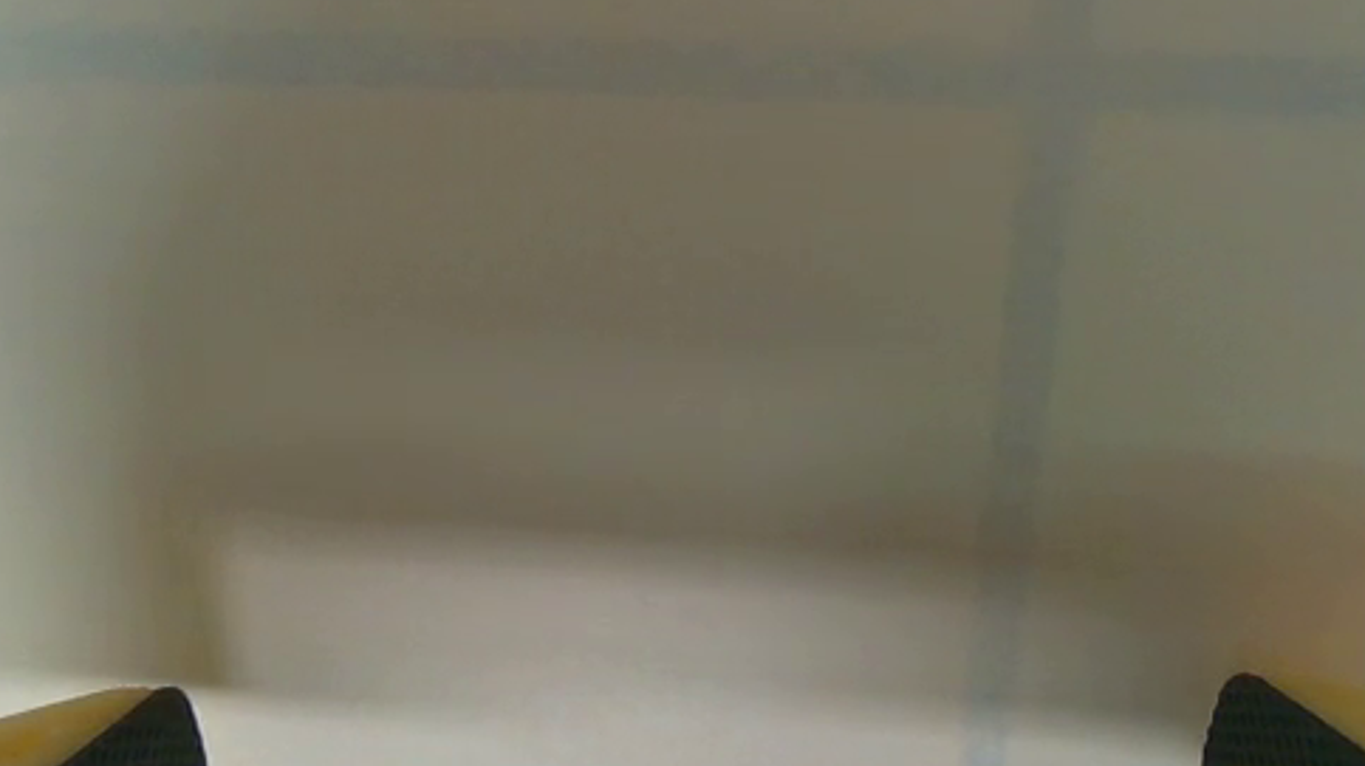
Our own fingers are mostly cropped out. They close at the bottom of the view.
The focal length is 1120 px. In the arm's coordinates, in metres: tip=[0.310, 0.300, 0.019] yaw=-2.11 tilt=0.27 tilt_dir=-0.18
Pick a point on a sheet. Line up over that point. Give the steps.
Sheet: pixel (623, 202)
Where the gripper would land: (709, 693)
Error right in the image ~ -0.006 m
Error up in the image ~ 0.044 m
Image right, in the arm's axes = (cos(yaw), sin(yaw)) = (cos(-2.11), sin(-2.11)) = (-0.513, -0.858)
Image up, in the arm's axes = (-sin(yaw), cos(yaw)) = (0.858, -0.513)
Move = error right * image right + error up * image up = -0.006 * (-0.513, -0.858) + 0.044 * (0.858, -0.513) = (0.041, -0.017) m
New position = tip + move = (0.310, 0.300) + (0.041, -0.017) = (0.351, 0.283) m
Length of the move = sqrt(0.041**2 + (-0.017)**2) = 0.044 m
Lined up to begin with (within 0.02 m)? 0.044 >= 0.02, so no
